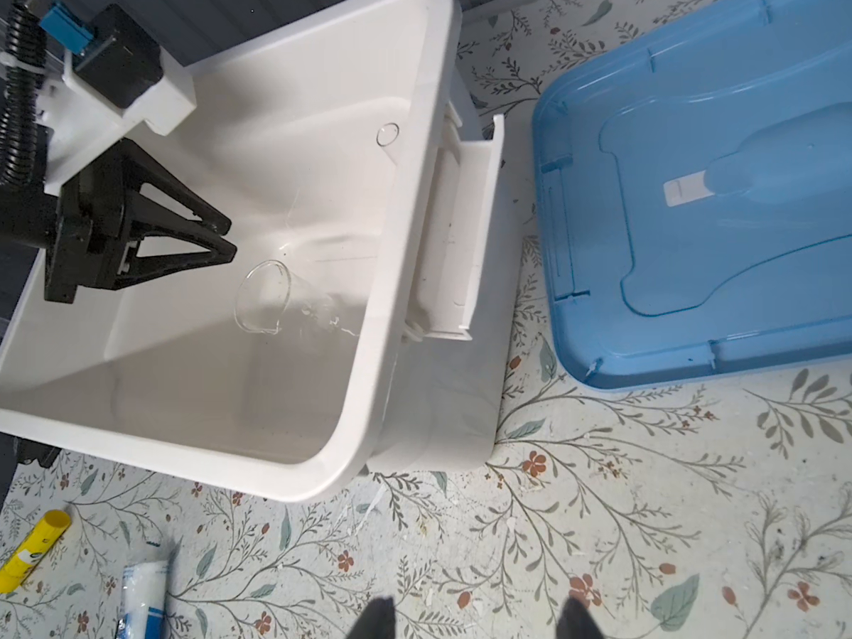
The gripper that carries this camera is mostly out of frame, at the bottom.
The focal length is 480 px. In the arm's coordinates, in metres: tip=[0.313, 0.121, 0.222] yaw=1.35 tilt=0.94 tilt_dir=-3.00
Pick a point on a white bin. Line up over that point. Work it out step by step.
White bin: at (132, 374)
Spot straight below the gripper: (632, 579)
Error right in the picture ~ -0.354 m
Error up in the picture ~ 0.139 m
Picture right, in the arm's axes = (cos(yaw), sin(yaw)) = (cos(1.35), sin(1.35)) = (0.219, 0.976)
Picture up, in the arm's axes = (-sin(yaw), cos(yaw)) = (-0.976, 0.219)
Move = error right * picture right + error up * picture up = -0.354 * (0.219, 0.976) + 0.139 * (-0.976, 0.219) = (-0.213, -0.315) m
New position = tip + move = (0.313, 0.121) + (-0.213, -0.315) = (0.100, -0.194) m
Length of the move = sqrt((-0.213)**2 + (-0.315)**2) = 0.380 m
Lined up to begin with (within 0.02 m)? 0.380 >= 0.02, so no
